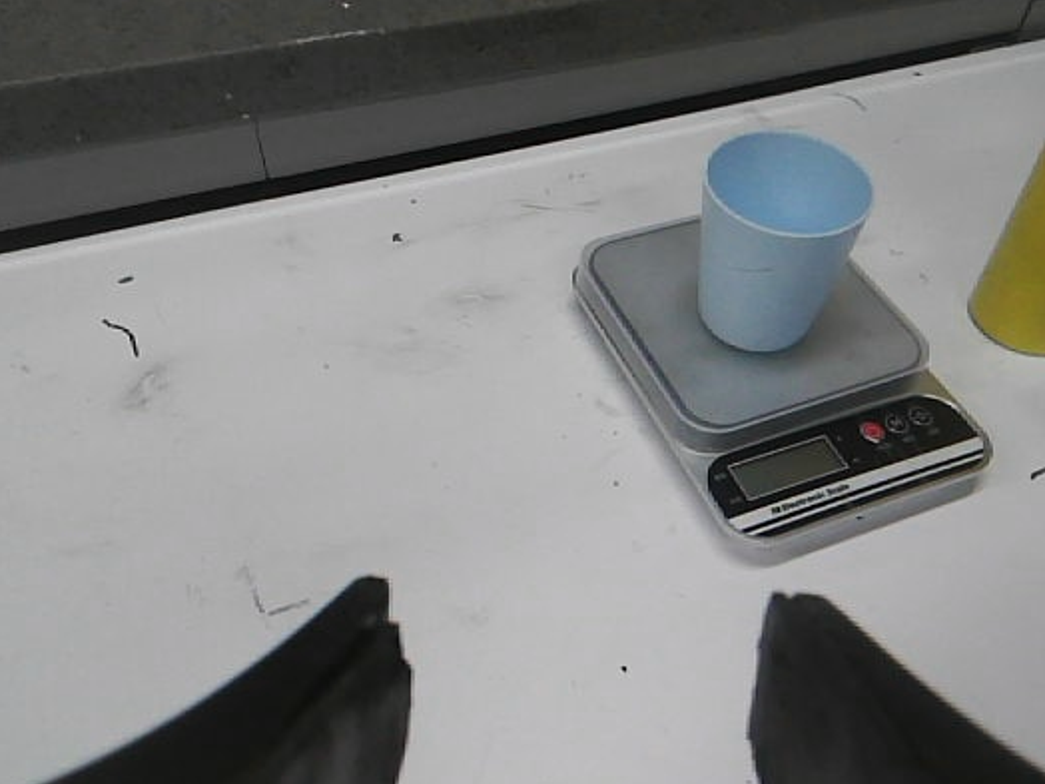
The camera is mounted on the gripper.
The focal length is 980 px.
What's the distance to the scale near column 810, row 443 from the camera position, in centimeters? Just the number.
46

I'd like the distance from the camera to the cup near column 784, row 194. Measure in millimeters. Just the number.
465

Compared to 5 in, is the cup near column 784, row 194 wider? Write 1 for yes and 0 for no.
0

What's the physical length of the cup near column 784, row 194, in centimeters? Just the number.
10

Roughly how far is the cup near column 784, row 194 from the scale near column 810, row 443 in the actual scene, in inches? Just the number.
5

